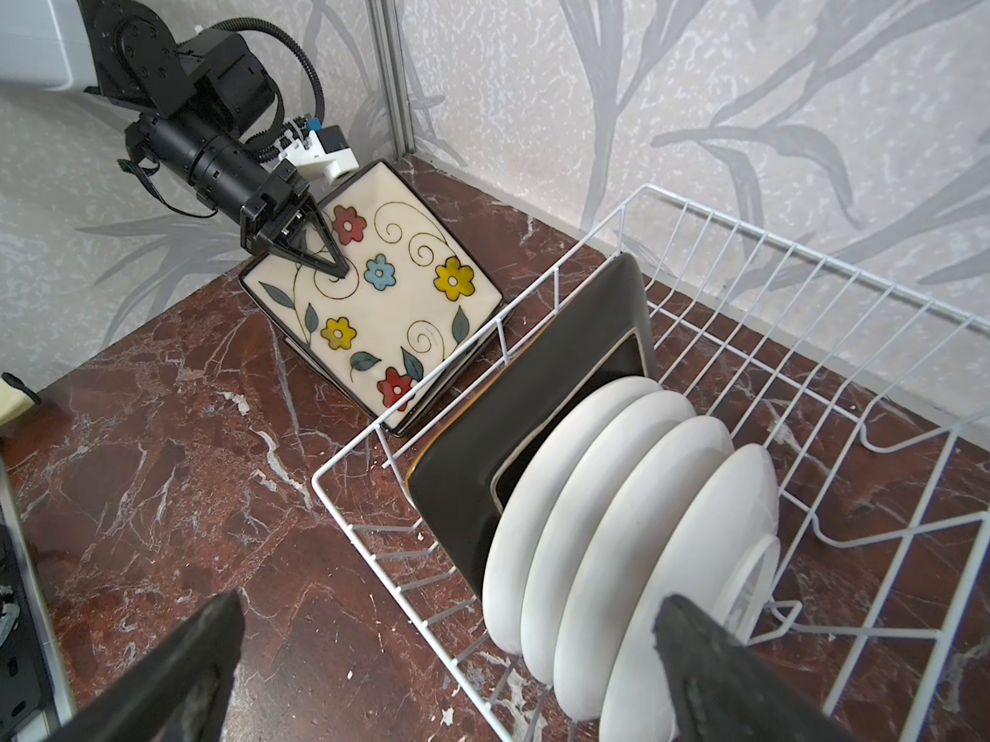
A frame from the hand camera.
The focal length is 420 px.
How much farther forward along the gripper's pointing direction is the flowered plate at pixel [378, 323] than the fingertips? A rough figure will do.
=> 15 in
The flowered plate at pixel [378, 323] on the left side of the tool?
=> yes
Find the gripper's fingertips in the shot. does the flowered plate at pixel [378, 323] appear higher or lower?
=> higher
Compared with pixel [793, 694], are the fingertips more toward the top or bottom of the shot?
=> top
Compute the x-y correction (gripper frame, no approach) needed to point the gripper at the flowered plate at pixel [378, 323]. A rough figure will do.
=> left by 3 in, down by 3 in
